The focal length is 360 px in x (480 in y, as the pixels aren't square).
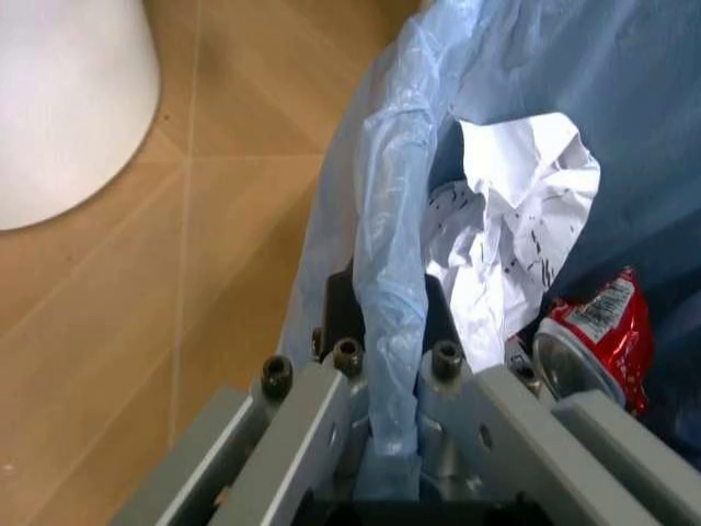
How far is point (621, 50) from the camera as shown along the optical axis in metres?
0.149

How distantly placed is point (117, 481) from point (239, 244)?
0.762ft

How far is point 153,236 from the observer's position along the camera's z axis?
0.448m

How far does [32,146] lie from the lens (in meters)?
0.361

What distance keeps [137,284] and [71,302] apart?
0.071m

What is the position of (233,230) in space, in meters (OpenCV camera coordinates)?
(-0.150, -0.033, 0.466)

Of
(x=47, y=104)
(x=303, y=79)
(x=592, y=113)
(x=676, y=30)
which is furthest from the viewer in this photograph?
(x=303, y=79)

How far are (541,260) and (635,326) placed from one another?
0.174 ft

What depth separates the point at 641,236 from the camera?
18.4 centimetres

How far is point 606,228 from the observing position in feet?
0.627

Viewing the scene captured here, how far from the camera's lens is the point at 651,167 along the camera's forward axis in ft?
0.554

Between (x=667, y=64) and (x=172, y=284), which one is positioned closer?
(x=667, y=64)

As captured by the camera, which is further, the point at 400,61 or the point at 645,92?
the point at 645,92

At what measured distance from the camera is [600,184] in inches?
7.15

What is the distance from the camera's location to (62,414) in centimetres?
37.2

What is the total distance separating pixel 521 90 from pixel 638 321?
0.109 meters

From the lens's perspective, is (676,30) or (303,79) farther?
(303,79)

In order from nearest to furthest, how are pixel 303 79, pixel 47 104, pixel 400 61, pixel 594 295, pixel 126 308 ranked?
1. pixel 400 61
2. pixel 594 295
3. pixel 47 104
4. pixel 126 308
5. pixel 303 79

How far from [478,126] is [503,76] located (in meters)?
0.019

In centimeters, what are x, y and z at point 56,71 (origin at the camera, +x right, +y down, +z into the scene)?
(-28.1, -13.9, 33.9)

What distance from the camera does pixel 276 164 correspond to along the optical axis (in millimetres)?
508

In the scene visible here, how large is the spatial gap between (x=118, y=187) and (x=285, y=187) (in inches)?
8.49

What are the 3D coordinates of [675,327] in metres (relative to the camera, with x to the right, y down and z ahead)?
(0.171, 0.025, 0.184)
